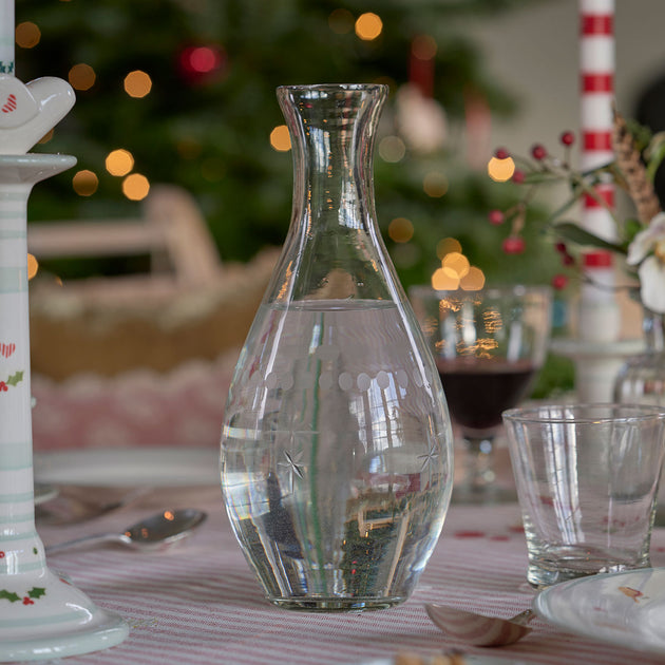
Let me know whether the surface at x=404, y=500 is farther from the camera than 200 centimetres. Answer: no
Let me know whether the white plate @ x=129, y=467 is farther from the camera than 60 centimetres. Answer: yes
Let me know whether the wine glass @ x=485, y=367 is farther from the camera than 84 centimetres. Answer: yes
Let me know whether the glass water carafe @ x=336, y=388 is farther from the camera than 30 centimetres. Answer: yes
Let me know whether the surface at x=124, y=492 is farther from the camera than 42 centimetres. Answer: yes
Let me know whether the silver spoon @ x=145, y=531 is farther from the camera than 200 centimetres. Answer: no
